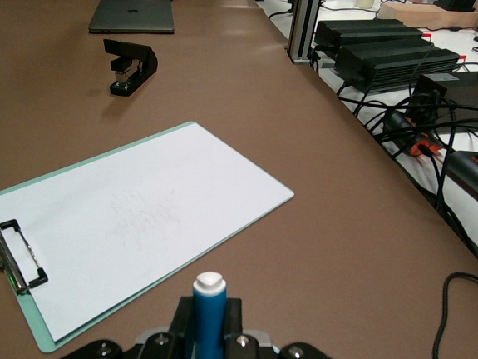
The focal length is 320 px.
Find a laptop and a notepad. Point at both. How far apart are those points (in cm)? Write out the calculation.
Laptop: pixel (115, 16), depth: about 87.3 cm
Notepad: pixel (113, 222), depth: about 35.4 cm
Offset in the image plane: about 56.2 cm
Depth offset = 87.3 - 35.4 = 51.9 cm
Total distance = sqrt(offset in the image plane^2 + depth offset^2) = sqrt(56.2^2 + 51.9^2) = 76.5 cm
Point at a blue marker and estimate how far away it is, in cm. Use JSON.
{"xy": [209, 291], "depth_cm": 14.7}
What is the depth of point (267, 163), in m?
0.45
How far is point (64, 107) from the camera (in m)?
0.53
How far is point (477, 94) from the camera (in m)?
0.53
